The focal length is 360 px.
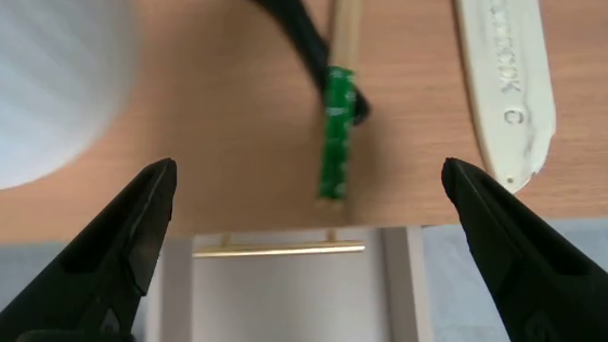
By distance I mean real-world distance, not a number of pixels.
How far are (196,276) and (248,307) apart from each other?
97 mm

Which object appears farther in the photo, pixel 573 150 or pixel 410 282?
pixel 410 282

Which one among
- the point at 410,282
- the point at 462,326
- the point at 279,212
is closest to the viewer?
the point at 279,212

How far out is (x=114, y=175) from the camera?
0.605 ft

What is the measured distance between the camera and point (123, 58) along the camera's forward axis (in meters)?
0.199

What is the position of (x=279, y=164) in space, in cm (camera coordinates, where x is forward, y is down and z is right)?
(18.7, -0.3, -1.3)

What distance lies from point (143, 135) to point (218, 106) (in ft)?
0.142

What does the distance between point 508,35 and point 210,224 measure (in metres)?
0.186

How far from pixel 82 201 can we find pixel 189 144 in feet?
0.205

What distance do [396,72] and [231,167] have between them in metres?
0.103

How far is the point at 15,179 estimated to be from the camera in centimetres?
16.8

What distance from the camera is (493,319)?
85.6 centimetres

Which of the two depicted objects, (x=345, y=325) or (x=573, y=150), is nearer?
(x=573, y=150)

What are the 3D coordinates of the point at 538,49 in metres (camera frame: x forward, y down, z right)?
(0.197, -0.064, 0.124)

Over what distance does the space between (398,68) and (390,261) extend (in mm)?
384

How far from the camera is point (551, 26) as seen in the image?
0.674ft

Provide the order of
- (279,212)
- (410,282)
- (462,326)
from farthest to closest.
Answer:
(462,326), (410,282), (279,212)

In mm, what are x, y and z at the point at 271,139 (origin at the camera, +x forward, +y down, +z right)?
(190, -17, -18)

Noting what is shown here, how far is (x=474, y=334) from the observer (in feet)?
2.784

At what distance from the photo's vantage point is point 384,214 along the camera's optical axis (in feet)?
0.592

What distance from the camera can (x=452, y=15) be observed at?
0.676 feet

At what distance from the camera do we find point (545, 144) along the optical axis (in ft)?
0.609

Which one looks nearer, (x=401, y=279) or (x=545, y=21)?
(x=545, y=21)
